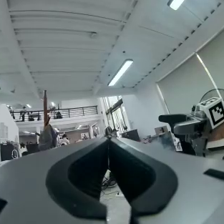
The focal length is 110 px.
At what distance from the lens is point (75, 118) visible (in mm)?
5517

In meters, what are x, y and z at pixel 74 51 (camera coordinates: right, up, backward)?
(-0.770, 1.201, -1.854)

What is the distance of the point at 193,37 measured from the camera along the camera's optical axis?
202.3 centimetres

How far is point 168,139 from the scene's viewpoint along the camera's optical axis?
3411 millimetres

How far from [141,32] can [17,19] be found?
2.197 m

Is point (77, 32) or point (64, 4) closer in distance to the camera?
point (64, 4)

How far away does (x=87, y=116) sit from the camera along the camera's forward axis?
18.159ft

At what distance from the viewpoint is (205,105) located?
0.896 ft

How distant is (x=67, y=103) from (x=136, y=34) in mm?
4587

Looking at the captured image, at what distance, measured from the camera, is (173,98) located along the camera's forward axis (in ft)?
11.208

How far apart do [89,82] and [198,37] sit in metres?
3.418

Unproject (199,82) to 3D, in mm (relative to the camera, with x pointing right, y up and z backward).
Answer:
(2487, 701, -2532)

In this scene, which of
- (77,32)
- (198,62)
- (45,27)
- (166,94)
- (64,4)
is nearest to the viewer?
(64,4)

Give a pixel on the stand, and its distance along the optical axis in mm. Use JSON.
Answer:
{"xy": [46, 115], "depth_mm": 840}

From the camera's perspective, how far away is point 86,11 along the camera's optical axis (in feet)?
3.625

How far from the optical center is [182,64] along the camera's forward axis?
276.0 cm

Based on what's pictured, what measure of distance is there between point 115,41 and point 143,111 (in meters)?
3.311

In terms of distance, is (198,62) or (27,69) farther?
(198,62)
